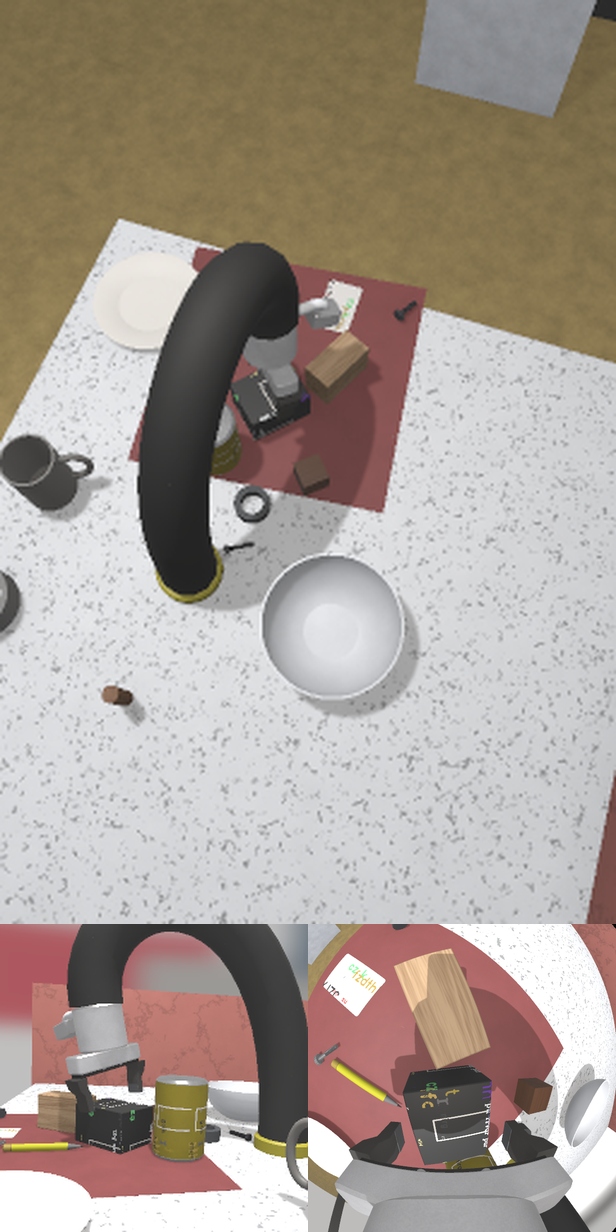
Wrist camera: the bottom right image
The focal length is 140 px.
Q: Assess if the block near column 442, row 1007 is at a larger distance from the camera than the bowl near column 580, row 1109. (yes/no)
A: No.
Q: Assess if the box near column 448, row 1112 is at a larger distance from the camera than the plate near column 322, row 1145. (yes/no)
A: No.
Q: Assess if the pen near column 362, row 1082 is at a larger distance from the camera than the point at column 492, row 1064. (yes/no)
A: No.
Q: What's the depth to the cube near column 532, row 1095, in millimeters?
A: Estimated at 161 millimeters.
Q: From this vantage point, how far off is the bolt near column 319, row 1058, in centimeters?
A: Approximately 10.3 centimeters.
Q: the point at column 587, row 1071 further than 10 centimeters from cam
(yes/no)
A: Yes.
